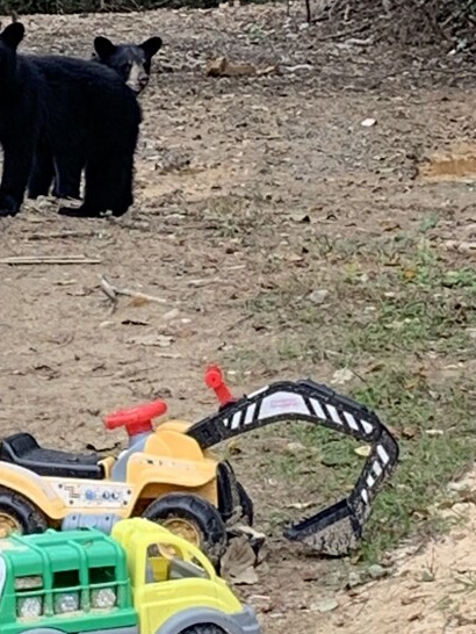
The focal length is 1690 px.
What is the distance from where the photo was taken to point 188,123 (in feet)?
41.8

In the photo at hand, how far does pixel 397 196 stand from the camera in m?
9.94

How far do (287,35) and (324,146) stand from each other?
8.07 metres

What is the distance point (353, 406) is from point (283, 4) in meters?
20.6

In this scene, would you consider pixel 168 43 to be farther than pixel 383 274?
Yes

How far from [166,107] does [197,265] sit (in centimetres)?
582

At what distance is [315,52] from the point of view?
17.5 metres

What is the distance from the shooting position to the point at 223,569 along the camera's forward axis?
4.63 m

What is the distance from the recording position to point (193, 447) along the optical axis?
4.55m

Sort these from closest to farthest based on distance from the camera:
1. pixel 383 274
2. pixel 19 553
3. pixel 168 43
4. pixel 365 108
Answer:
pixel 19 553, pixel 383 274, pixel 365 108, pixel 168 43

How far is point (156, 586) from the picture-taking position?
3.84 meters

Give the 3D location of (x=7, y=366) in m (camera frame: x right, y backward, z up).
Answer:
(-0.88, -6.40, -0.19)

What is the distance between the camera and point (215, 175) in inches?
428

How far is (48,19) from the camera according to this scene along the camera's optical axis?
846 inches

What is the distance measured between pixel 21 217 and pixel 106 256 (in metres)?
1.04

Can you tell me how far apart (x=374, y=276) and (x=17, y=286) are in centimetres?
161

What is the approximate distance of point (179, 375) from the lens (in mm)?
6331

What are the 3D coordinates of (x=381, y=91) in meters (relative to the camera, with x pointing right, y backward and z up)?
(1.22, -14.25, 1.91)

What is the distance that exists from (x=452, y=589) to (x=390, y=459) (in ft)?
1.66

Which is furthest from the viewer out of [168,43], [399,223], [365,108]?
[168,43]

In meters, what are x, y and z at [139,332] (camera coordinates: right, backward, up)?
(-0.40, -6.83, -0.06)

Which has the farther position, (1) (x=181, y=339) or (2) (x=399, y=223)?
(2) (x=399, y=223)

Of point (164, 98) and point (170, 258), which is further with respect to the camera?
point (164, 98)
